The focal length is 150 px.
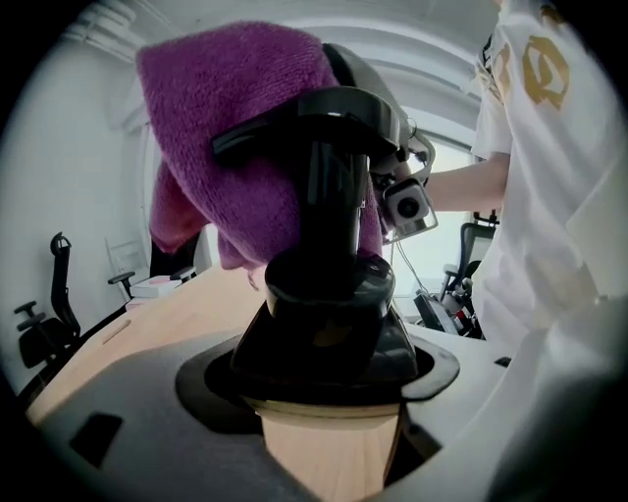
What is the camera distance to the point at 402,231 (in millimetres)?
125

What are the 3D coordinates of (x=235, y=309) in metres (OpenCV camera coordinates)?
(-0.217, 0.149, 0.337)

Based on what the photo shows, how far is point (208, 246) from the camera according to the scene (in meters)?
1.128

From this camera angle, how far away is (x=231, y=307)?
34.2cm

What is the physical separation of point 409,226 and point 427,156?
0.075m

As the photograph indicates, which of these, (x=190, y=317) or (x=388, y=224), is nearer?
(x=388, y=224)

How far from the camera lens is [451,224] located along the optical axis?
4.369 ft

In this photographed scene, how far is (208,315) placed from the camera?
11.81 inches

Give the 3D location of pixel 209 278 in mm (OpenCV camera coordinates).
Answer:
(-407, 101, 470)

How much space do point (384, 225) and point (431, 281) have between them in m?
2.034

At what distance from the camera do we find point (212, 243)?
3.815 feet

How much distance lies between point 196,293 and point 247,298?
0.582ft

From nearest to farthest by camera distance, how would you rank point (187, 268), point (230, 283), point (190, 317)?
point (190, 317)
point (230, 283)
point (187, 268)

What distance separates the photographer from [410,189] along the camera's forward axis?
0.106 m

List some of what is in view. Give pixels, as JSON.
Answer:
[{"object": "purple cloth", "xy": [218, 96]}, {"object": "black soap dispenser", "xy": [330, 304]}]

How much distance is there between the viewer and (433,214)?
113 millimetres

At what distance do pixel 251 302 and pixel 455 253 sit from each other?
2.128 metres
